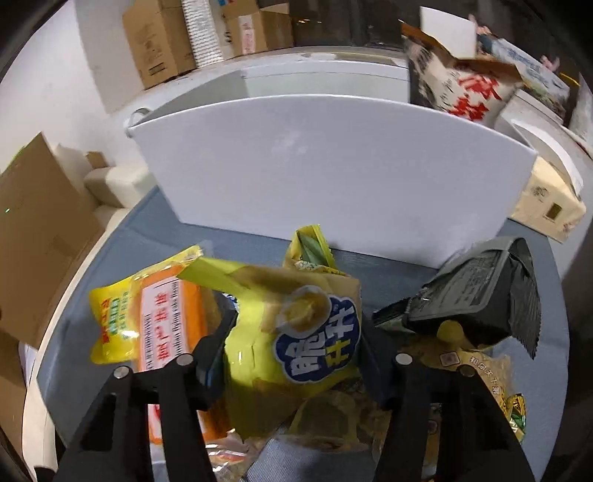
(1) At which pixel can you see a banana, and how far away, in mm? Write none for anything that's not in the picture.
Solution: none
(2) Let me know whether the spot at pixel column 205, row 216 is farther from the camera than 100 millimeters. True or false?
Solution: true
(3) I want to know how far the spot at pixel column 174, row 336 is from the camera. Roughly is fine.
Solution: 119 millimeters
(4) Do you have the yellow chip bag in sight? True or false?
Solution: true
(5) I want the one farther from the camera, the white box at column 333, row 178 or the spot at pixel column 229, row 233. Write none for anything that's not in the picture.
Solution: the spot at pixel column 229, row 233
